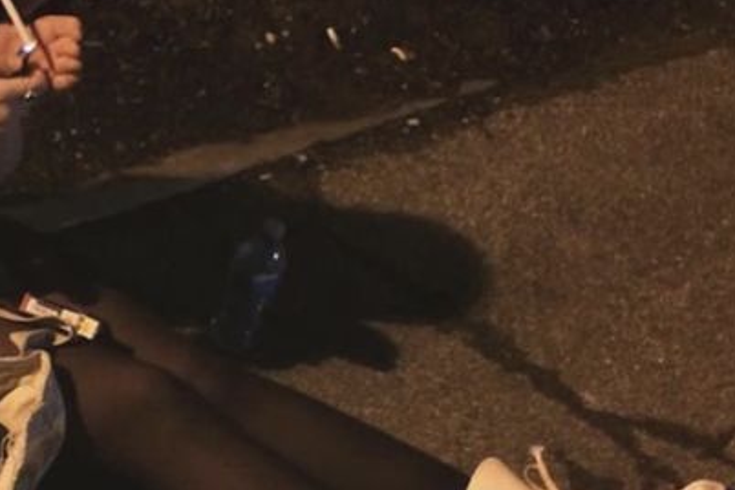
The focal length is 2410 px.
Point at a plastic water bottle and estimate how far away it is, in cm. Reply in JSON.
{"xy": [249, 289], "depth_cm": 272.3}
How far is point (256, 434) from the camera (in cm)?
242.4
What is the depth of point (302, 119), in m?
3.003
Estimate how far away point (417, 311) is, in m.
2.742
